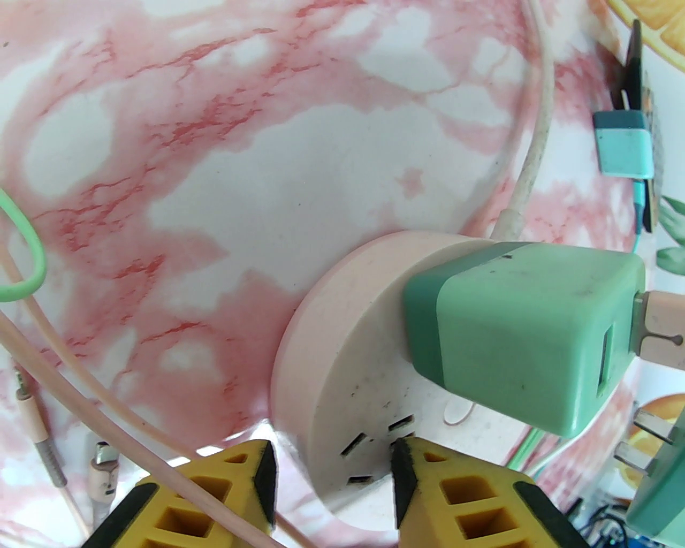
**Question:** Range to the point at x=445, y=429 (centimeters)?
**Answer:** approx. 9.7 cm

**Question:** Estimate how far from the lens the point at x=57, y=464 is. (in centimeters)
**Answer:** approx. 7.3 cm

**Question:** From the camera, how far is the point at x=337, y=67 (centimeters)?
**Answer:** approx. 9.6 cm

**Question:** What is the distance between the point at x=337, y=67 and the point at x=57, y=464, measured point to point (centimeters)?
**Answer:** approx. 15.1 cm

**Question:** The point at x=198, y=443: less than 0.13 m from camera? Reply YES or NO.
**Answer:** YES

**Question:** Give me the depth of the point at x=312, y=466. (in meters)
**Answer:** approx. 0.079 m

